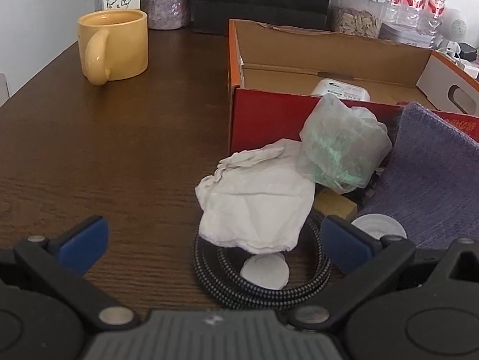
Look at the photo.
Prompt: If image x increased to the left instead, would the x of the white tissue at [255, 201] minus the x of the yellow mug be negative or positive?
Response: negative

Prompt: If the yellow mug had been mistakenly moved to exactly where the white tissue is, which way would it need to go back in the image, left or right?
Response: left

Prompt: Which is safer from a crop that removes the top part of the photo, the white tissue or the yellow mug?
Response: the white tissue

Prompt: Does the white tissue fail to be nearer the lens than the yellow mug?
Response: no

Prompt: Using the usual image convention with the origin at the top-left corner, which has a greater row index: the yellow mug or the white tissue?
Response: the white tissue

